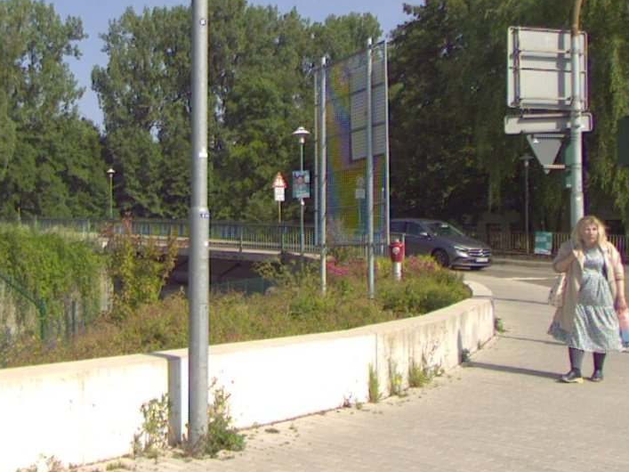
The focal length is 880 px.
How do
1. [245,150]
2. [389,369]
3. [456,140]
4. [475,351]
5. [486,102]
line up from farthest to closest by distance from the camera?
[245,150]
[456,140]
[486,102]
[475,351]
[389,369]

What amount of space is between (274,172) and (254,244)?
2356 centimetres

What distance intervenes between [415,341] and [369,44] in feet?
15.7

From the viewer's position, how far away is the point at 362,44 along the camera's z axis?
40.8 ft

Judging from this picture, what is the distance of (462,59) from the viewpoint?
38110mm

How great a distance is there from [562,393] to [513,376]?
794 millimetres

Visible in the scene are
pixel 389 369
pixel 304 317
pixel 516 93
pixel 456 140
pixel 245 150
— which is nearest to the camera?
pixel 389 369

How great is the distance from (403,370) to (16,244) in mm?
22706

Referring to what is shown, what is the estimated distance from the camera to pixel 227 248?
33.9 m

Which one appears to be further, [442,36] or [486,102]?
[442,36]

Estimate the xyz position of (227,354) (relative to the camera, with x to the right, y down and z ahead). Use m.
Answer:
(-0.62, 0.82, 6.34)

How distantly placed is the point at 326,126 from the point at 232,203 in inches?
2337

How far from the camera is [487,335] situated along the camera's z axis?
1224 centimetres

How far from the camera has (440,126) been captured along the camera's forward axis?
150 feet

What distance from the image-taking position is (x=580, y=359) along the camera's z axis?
9.73m

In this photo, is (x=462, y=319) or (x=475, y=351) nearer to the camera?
(x=462, y=319)

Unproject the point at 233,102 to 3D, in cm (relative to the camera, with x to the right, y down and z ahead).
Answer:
(-658, -1035, 7175)

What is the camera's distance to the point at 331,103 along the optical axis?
13209mm

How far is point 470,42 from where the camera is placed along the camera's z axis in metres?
39.9

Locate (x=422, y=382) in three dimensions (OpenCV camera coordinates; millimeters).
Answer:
(941, 1311, 8711)

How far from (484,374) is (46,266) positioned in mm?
23348

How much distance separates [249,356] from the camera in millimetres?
6505

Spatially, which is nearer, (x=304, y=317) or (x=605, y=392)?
(x=605, y=392)
